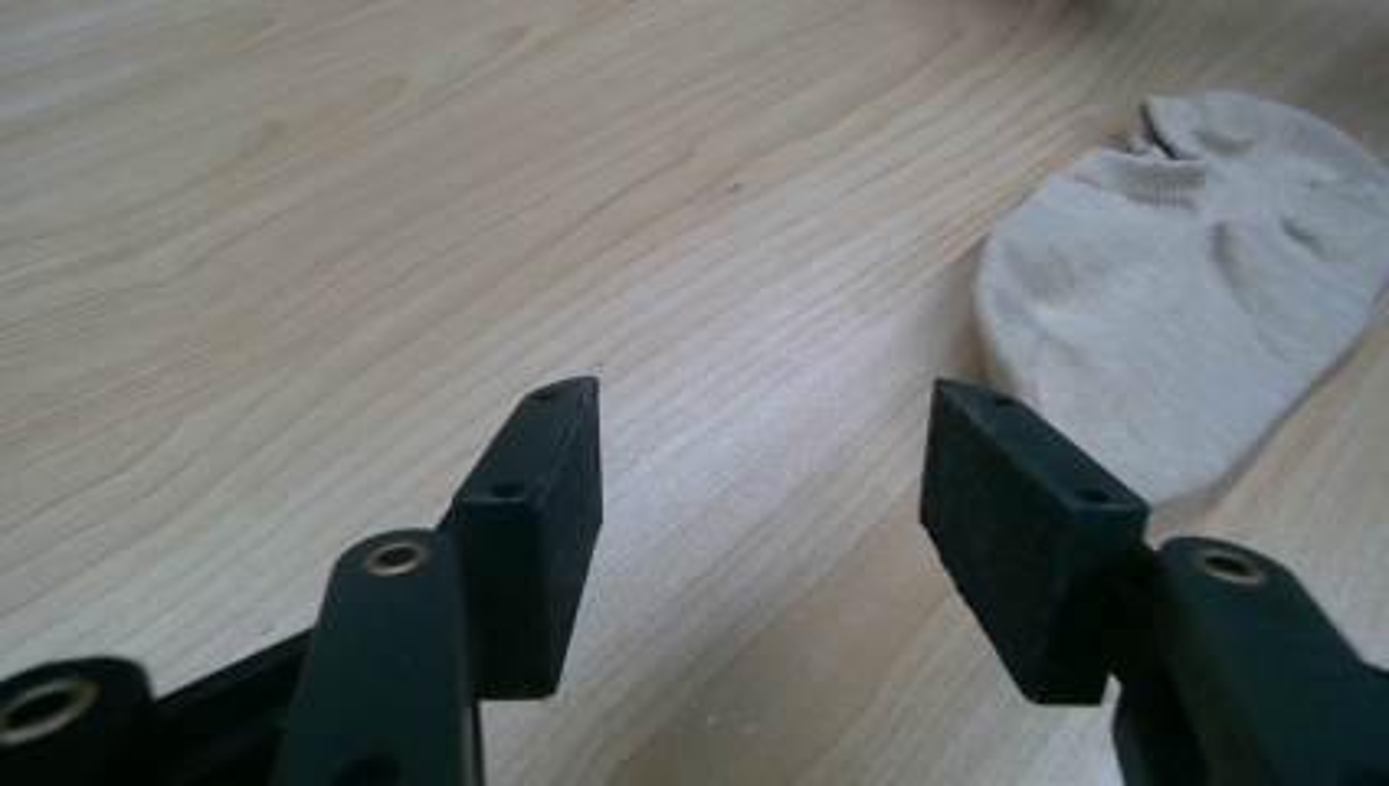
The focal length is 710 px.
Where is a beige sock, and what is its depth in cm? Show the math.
Location: (1184, 270)
Edge pixels: (1072, 166), (1308, 388)
Size in pixels = √((1308 − 1072)² + (388 − 166)²) = 324 px
Real size ≈ 8.8 cm
Depth = focal length × real size ÷ size in pixels = 710 × 8.8 ÷ 324 = 19.3 cm
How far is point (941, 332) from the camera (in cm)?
18.3
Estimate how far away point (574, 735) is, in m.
0.127
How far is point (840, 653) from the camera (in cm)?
13.7
